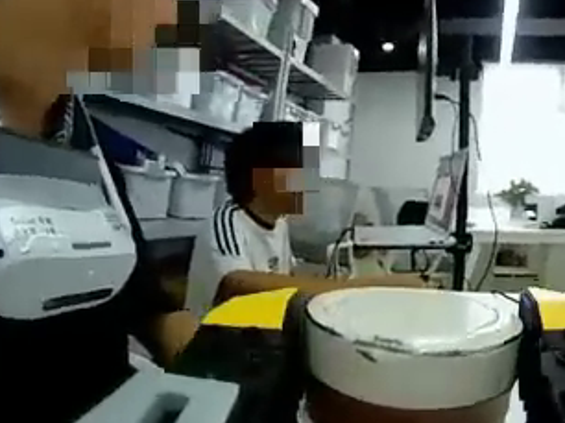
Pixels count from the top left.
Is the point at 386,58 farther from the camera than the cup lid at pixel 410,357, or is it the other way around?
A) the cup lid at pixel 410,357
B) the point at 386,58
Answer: B
